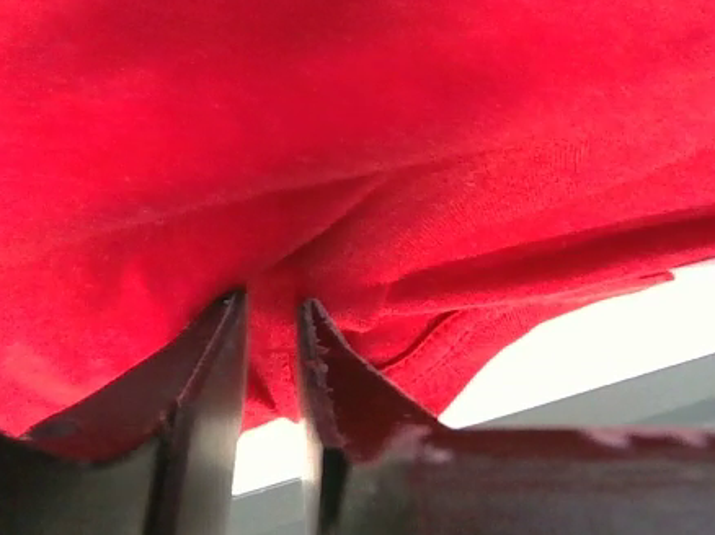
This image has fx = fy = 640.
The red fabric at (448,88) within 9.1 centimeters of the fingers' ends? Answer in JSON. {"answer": true}
